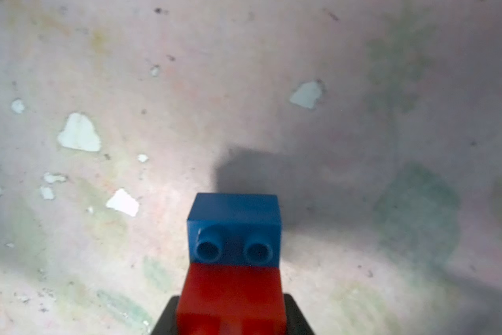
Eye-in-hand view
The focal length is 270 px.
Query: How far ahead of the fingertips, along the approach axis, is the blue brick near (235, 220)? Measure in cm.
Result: Approx. 0.9 cm.
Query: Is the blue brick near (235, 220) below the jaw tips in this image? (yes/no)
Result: No.
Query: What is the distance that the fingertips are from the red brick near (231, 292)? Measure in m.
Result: Approx. 0.014 m.
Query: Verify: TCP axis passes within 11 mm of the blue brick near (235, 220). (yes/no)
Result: No.
